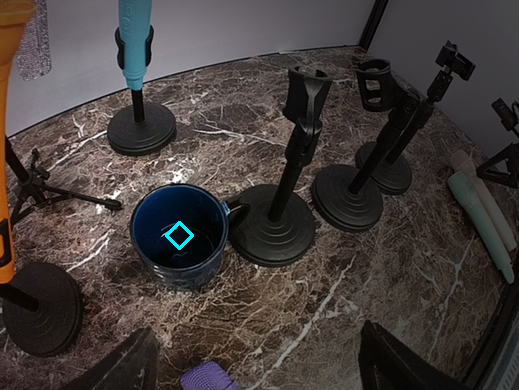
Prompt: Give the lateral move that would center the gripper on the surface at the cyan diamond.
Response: left 86 mm

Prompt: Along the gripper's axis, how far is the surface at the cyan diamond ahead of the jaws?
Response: 196 mm

